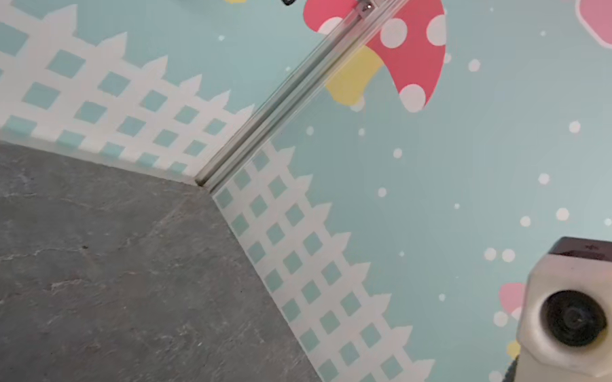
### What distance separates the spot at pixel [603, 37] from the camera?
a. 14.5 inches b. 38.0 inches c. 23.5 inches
c. 23.5 inches

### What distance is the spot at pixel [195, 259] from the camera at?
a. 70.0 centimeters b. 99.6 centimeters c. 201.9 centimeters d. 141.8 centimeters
a. 70.0 centimeters

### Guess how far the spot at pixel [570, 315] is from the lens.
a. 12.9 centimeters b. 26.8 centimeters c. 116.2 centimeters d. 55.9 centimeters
a. 12.9 centimeters

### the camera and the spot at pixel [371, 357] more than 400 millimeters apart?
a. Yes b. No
a. Yes

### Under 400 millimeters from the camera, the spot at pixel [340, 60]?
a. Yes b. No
b. No

